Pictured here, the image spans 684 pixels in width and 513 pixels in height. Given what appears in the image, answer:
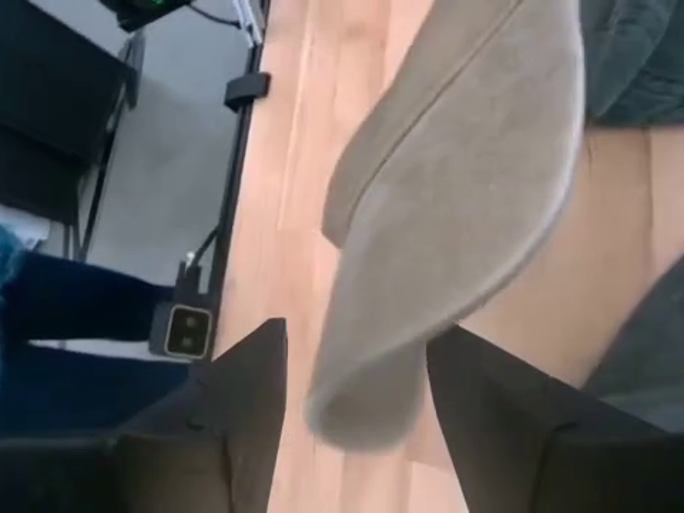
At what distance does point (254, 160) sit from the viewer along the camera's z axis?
46.0 centimetres

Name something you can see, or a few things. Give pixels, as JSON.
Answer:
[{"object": "tan brim", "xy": [465, 214]}]

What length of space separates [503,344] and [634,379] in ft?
0.247

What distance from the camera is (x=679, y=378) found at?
211 mm

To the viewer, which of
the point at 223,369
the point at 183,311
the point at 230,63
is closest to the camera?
the point at 223,369

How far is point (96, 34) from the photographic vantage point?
93.59 inches

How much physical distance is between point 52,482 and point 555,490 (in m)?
0.059

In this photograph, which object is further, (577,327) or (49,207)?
(49,207)

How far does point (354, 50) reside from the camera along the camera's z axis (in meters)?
0.425

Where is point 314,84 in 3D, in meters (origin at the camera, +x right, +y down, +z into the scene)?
(-0.027, -0.163, 0.441)

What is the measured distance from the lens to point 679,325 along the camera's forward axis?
0.772ft

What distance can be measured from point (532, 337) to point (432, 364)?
0.208 m

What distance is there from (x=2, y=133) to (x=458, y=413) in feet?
7.809

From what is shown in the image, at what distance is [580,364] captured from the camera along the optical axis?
27.1 centimetres

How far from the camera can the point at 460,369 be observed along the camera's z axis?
0.088m

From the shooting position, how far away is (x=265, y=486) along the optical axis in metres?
0.082

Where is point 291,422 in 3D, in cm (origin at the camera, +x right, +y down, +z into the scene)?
(-4.0, 13.0, 36.0)

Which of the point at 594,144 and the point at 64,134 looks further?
the point at 64,134
